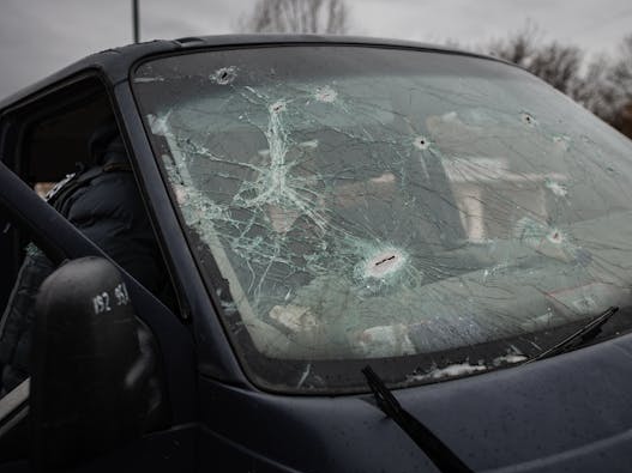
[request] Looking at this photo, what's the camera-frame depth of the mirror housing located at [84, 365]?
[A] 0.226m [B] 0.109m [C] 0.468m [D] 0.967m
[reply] D
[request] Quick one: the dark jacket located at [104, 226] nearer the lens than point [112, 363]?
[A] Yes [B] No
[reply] B
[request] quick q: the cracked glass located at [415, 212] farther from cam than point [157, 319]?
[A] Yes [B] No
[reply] A
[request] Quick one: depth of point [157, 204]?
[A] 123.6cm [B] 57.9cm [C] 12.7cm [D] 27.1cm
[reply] A
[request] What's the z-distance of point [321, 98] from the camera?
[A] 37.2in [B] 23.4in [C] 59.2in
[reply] C
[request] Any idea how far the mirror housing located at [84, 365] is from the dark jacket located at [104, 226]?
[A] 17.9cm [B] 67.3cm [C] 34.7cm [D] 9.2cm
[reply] B
